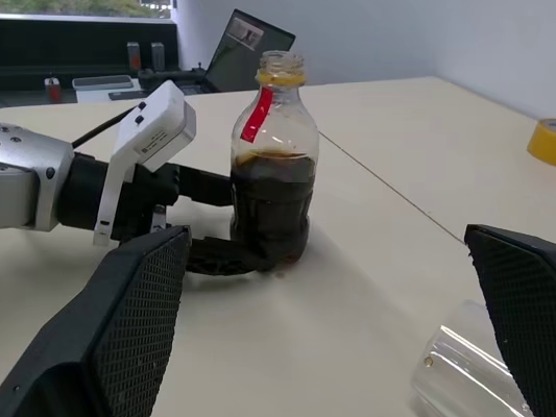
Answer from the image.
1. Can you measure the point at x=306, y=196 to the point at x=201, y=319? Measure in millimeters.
about 111 mm
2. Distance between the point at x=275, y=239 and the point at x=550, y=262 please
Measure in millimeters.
about 234 mm
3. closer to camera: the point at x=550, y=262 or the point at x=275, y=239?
the point at x=550, y=262
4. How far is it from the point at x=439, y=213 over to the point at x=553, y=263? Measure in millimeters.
about 357 mm
